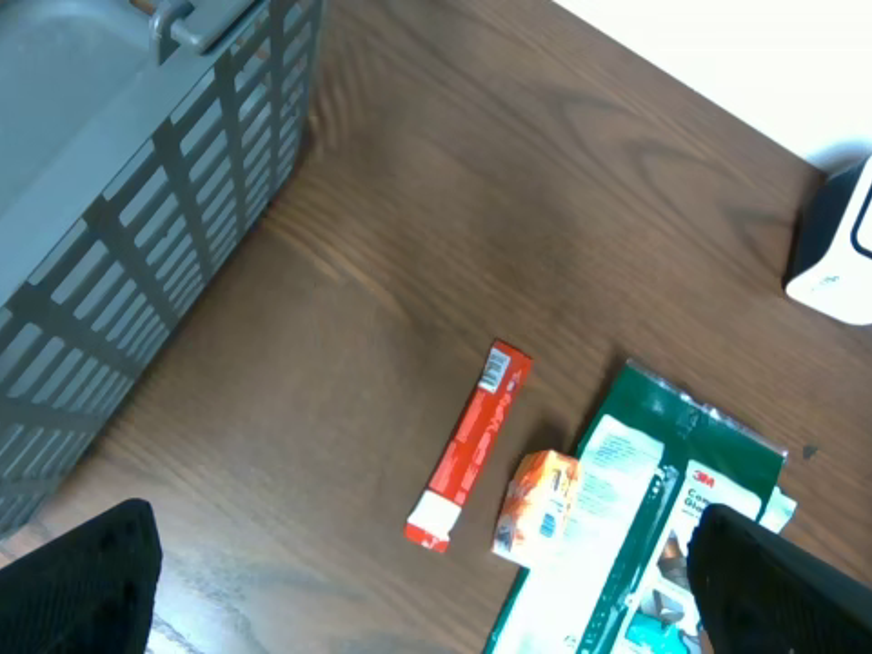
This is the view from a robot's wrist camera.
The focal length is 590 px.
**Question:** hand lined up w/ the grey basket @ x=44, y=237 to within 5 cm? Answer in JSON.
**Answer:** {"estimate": false}

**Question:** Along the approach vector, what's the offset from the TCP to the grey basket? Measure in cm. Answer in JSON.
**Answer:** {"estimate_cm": 11.2}

